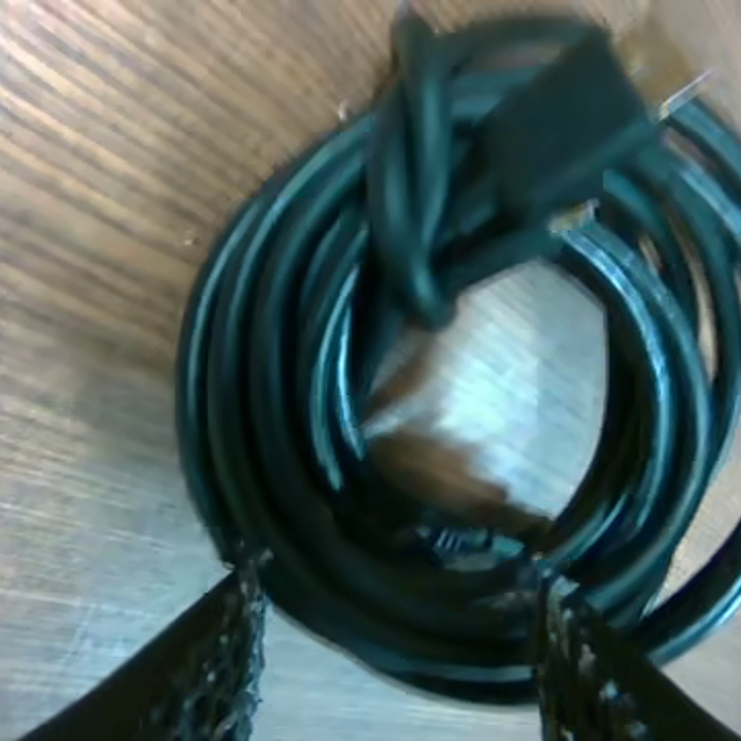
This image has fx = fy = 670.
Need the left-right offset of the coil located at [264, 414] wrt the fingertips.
Probably 2.2 cm left.
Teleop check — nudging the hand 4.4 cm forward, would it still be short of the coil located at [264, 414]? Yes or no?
No.
